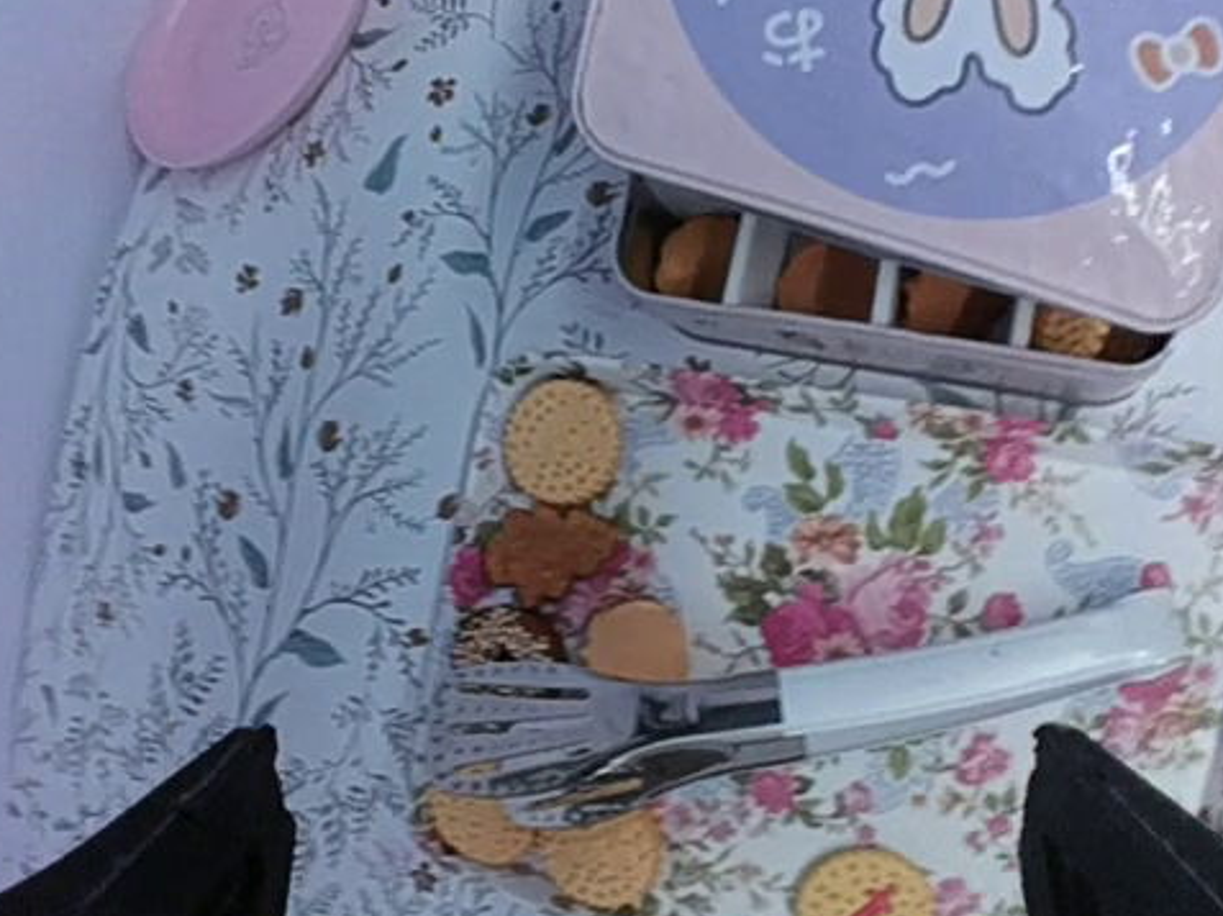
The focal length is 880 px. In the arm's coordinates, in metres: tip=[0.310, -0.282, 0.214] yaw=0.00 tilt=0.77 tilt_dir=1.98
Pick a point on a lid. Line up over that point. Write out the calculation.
Lid: at (947, 6)
Spot straight below the gripper: (870, 638)
Error right in the picture ≈ 0.045 m
Error up in the picture ≈ 0.160 m
Picture right, in the arm's axes = (cos(yaw), sin(yaw)) = (cos(0.00), sin(0.00)) = (1.000, 0.000)
Picture up, in the arm's axes = (-sin(yaw), cos(yaw)) = (0.000, 1.000)
Move = error right × picture right + error up × picture up = 0.045 × (1.000, 0.000) + 0.160 × (0.000, 1.000) = (0.045, 0.160) m
Goal = tip + move = (0.310, -0.282) + (0.045, 0.160) = (0.355, -0.122) m
Length of the move = √(0.045² + 0.160²) = 0.166 m
Lined up before the move (within 0.02 m)? 0.166 ≥ 0.02, so no
